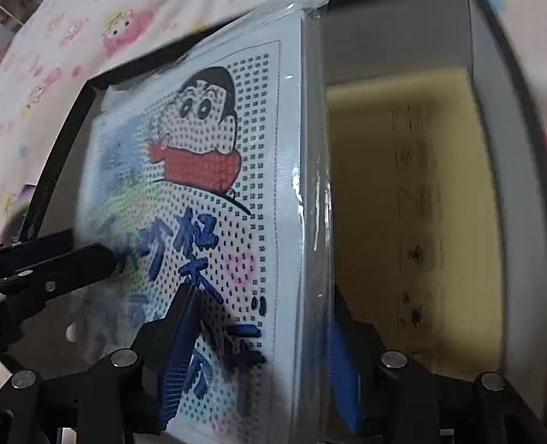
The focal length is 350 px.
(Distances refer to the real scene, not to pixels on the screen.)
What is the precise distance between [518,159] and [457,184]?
5.9cm

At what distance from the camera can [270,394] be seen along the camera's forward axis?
95 millimetres

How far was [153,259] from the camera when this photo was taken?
0.14 metres

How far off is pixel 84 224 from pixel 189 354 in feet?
0.45

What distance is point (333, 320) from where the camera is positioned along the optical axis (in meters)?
0.10

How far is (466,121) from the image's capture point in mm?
175

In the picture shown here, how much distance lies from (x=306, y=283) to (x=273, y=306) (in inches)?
0.48

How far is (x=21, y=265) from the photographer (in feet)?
0.56

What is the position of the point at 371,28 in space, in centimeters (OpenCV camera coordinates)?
(5.6, -10.7, 16.7)

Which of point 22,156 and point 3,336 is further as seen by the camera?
point 22,156

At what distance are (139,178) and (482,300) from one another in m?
0.17

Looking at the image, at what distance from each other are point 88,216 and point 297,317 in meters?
0.15

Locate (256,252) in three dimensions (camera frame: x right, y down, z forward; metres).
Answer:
(-0.005, 0.009, 0.106)

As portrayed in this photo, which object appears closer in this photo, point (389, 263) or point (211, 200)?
point (211, 200)

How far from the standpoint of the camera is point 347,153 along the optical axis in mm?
202

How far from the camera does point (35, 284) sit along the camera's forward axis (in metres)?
0.12

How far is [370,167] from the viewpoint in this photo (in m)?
0.19

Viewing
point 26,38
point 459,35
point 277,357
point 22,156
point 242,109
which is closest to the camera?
point 277,357

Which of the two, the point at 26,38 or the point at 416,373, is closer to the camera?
the point at 416,373

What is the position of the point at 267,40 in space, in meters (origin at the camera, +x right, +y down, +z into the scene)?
(-0.002, -0.068, 0.117)

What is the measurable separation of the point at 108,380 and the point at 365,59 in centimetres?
20.6

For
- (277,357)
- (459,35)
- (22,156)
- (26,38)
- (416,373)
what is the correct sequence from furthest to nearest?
(26,38) → (22,156) → (459,35) → (277,357) → (416,373)

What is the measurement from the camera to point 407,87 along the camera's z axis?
200mm
